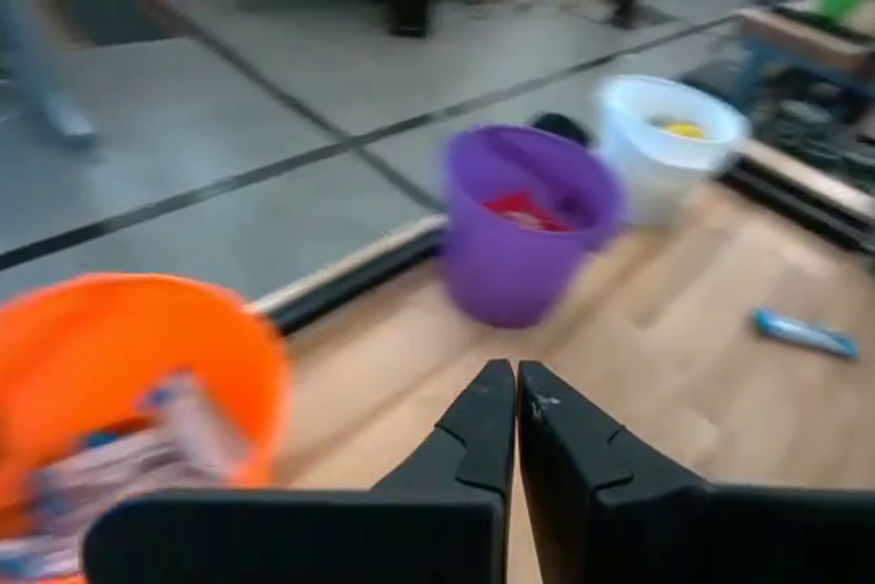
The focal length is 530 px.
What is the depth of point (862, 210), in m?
0.68
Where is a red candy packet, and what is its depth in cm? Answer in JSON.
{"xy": [516, 205], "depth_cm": 48.4}
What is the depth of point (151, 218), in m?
1.67
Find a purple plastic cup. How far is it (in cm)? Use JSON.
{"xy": [511, 261], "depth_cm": 37.6}
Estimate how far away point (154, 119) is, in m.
2.08
